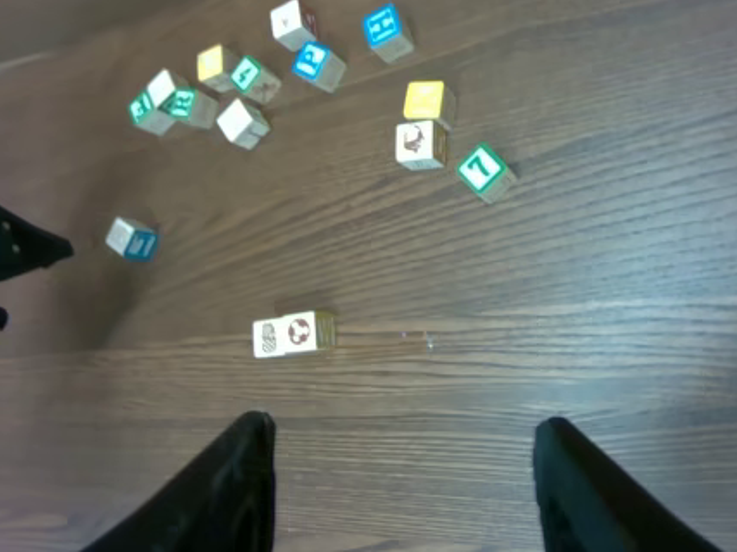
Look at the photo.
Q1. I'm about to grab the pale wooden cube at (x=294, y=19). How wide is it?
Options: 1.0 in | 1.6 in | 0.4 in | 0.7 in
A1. 1.6 in

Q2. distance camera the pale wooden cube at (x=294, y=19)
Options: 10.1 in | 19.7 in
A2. 19.7 in

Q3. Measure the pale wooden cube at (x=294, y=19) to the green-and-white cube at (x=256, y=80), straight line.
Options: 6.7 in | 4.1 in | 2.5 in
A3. 2.5 in

